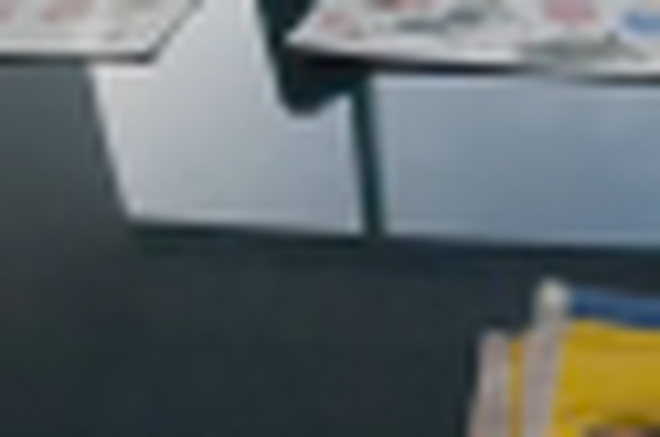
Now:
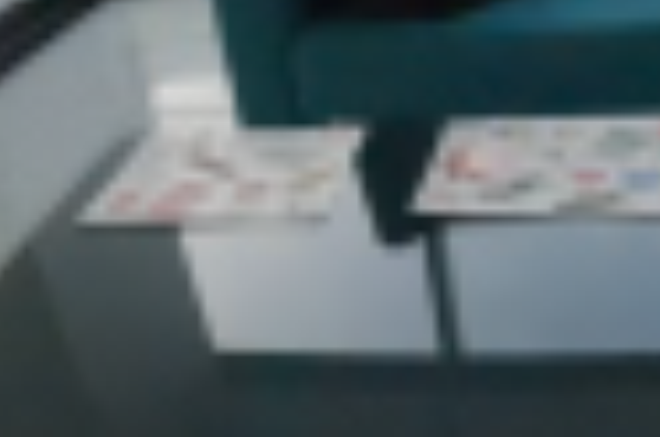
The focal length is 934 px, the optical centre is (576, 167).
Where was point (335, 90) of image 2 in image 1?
out of view
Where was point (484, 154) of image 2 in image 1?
out of view
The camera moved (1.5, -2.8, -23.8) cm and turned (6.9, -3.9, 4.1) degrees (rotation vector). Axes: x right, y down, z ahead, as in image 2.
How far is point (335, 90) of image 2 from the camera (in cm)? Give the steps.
Same point in image 1: out of view, so can't triangulate
Estimated depth ≈ 110.5 cm
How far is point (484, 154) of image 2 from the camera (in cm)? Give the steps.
Same point in image 1: out of view, so can't triangulate
Estimated depth ≈ 71.7 cm
